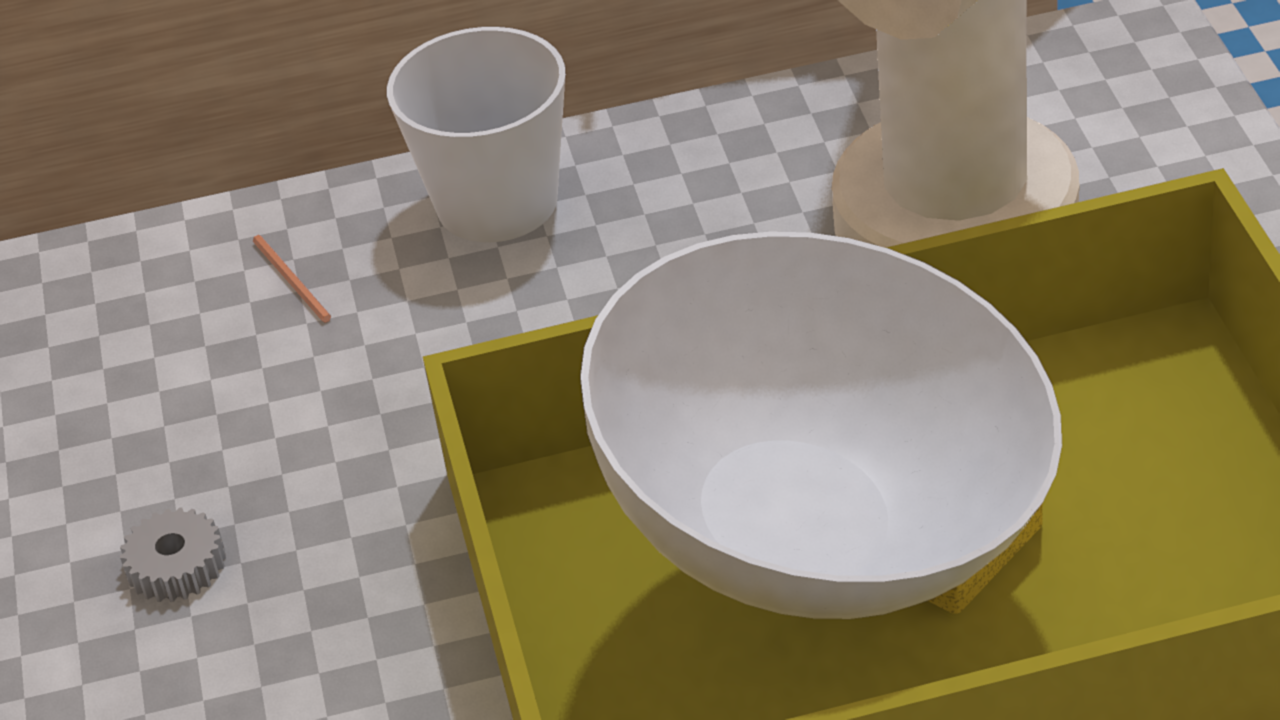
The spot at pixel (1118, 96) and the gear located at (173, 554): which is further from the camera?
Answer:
spot at pixel (1118, 96)
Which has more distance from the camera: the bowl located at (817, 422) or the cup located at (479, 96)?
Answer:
cup
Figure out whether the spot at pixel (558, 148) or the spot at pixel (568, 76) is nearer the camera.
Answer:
spot at pixel (558, 148)
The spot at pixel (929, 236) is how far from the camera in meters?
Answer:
1.33
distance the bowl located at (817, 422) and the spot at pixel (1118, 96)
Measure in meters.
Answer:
0.34
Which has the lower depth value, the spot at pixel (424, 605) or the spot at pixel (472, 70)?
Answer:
spot at pixel (424, 605)
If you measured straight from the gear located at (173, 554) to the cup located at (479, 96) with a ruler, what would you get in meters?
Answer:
0.31
